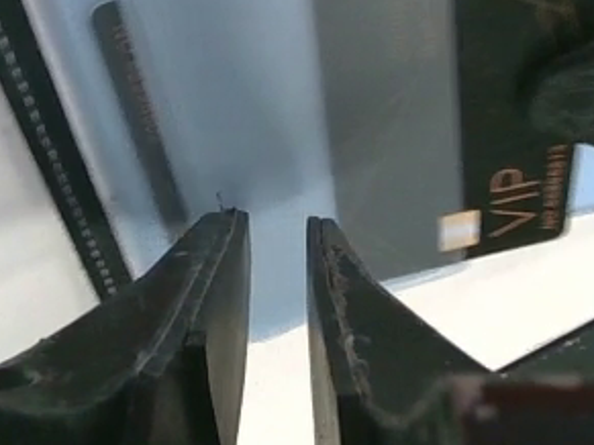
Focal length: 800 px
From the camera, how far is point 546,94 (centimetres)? 14.9
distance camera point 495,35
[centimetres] 14.5
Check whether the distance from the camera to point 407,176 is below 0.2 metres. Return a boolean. true
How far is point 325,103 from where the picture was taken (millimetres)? 145
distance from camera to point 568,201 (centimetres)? 18.0
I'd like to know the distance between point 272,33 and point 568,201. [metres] 0.085
